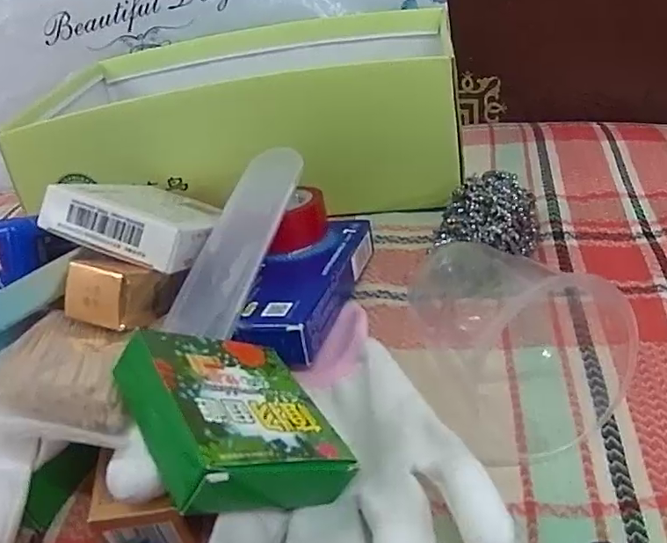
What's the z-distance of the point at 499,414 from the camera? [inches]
9.1 inches.

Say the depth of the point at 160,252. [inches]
10.1 inches.

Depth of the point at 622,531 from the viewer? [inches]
7.0 inches.

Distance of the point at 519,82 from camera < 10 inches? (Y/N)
N.

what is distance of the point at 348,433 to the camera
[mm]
222 millimeters.

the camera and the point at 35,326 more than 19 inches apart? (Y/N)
N.

